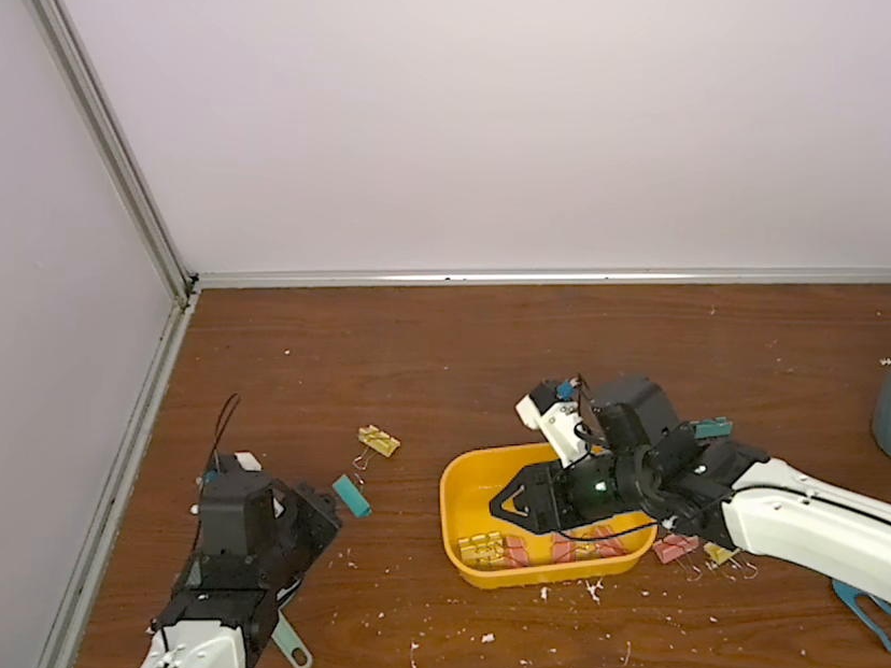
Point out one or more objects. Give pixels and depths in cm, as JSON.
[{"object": "yellow binder clip", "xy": [373, 441], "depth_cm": 102.6}]
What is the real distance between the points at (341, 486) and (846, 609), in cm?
59.4
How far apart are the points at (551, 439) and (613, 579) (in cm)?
24.9
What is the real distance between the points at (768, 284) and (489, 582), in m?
0.671
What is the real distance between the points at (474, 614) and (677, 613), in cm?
23.2
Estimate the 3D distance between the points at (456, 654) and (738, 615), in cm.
32.4
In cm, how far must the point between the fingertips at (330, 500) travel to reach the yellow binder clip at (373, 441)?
14.5
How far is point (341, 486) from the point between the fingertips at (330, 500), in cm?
2.7
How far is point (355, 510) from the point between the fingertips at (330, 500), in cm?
3.2
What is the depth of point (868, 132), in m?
1.083
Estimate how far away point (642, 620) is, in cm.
88.8
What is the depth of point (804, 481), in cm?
58.6
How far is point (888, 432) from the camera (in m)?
0.989
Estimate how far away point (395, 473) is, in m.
1.018
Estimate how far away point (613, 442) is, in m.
0.693
